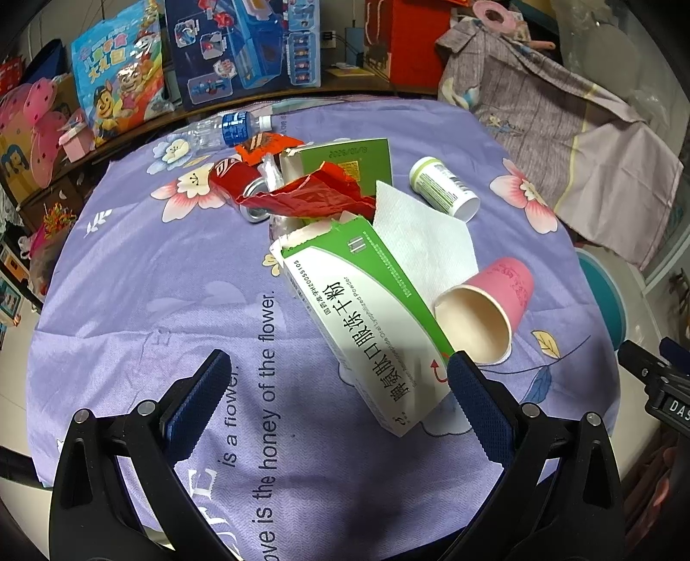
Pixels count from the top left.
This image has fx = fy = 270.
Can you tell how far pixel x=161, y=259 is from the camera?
26.9 centimetres
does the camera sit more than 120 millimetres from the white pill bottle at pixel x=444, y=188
yes
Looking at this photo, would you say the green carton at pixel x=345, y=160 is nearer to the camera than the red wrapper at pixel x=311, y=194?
no
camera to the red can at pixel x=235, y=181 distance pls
26.8 centimetres
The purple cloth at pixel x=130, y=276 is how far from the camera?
25.5 centimetres
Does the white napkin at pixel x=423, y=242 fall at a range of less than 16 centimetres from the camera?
no
